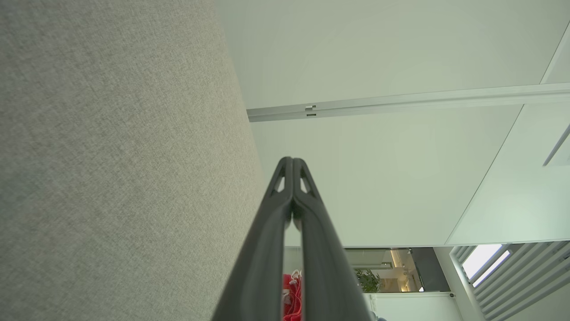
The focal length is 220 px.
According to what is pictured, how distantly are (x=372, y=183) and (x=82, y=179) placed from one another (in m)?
0.959

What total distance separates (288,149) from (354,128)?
0.255 m

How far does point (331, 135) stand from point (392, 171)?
1.020ft

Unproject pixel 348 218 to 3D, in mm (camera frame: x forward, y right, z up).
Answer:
(1081, 323, -324)

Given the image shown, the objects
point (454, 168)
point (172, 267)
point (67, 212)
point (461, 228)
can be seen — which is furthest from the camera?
point (461, 228)

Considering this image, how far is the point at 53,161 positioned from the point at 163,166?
0.069m

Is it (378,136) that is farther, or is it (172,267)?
(378,136)

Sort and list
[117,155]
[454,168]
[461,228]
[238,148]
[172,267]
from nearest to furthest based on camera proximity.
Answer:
[117,155], [172,267], [238,148], [454,168], [461,228]

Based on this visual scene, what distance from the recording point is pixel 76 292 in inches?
4.21

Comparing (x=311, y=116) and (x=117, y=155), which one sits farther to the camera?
(x=311, y=116)

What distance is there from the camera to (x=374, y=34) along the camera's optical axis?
1.899ft

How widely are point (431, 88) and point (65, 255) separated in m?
0.829

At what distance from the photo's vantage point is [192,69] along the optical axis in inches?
8.07

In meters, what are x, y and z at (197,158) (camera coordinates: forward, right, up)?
(0.208, -0.083, -0.004)

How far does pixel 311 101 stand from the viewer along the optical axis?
711 mm

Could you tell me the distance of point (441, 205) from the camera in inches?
37.93

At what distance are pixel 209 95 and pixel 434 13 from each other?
2.092ft

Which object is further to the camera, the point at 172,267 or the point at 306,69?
the point at 306,69

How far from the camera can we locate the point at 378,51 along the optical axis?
0.604 meters

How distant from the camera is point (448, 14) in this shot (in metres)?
0.545

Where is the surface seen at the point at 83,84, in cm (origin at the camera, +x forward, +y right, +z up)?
(11.2, -10.8, 3.7)

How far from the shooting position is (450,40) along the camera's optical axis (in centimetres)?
58.0

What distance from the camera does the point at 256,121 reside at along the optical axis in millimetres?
779
